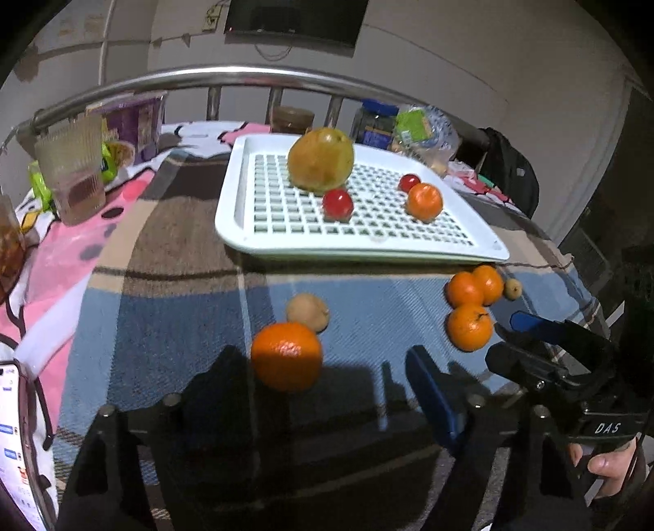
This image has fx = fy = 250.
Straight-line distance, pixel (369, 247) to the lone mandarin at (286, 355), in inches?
In the real scene, pixel (369, 247) and the lone mandarin at (286, 355) are separated by 3.9 inches, point to point.
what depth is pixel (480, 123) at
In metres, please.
Pixel (480, 123) appears at a camera distance of 1.452 metres.
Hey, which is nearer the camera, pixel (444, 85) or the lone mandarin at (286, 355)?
Weighing pixel (444, 85) against the lone mandarin at (286, 355) for camera distance, the nearer is the lone mandarin at (286, 355).
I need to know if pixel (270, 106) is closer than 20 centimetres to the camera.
no
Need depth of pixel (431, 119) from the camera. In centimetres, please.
From where the picture was taken, pixel (431, 119) is about 37.7 centimetres away.
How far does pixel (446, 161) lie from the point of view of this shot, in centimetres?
From the viewpoint of this photo, pixel (446, 161) is 44.7 centimetres away.
